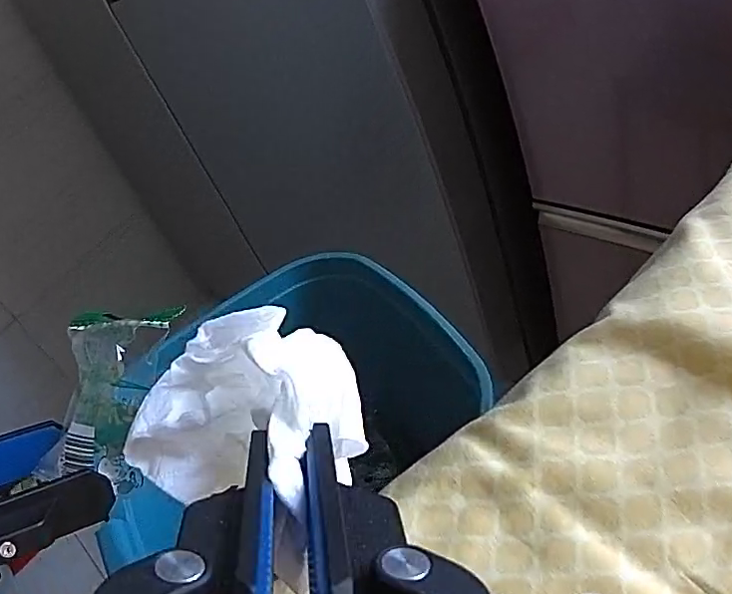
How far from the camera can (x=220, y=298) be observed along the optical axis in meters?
1.456

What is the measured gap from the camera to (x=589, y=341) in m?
0.191

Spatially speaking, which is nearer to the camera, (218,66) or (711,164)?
(711,164)

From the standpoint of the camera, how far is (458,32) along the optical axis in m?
0.598

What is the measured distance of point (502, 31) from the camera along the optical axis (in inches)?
21.88

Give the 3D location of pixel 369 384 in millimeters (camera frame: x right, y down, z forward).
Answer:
(3, 58, 403)

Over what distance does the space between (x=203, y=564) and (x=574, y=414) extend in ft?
0.422

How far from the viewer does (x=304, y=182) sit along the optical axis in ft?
2.698

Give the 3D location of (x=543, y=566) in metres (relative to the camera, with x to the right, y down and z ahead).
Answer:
(0.048, 0.070, 0.145)

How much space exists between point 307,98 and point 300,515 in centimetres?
63.4

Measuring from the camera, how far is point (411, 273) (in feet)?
2.666

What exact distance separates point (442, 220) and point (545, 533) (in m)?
0.561

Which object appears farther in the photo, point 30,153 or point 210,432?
point 30,153

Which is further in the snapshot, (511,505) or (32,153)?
(32,153)

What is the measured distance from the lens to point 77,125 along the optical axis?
47.05 inches

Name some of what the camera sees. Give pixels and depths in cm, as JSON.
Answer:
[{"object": "tissue", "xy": [239, 397], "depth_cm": 13.1}, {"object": "bin", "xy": [409, 347], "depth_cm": 33.5}]

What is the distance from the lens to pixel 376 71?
579mm

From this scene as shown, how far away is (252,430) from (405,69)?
0.511 m
